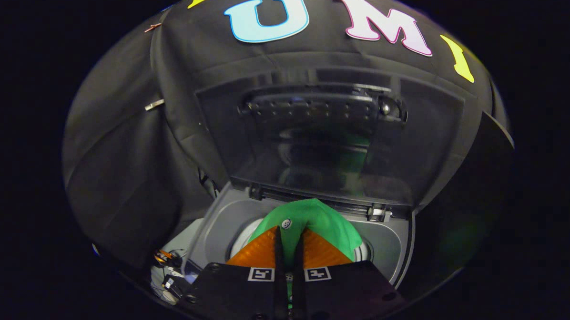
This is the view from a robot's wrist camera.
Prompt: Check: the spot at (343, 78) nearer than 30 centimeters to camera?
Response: Yep

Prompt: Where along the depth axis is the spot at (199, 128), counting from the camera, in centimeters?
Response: 72.0 centimeters

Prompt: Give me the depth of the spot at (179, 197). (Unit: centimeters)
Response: 85.8 centimeters

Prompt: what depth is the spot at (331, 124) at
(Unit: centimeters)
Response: 17.0 centimeters

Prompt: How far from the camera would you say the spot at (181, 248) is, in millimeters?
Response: 320 millimeters

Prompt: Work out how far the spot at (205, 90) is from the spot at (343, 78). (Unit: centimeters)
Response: 19.0 centimeters

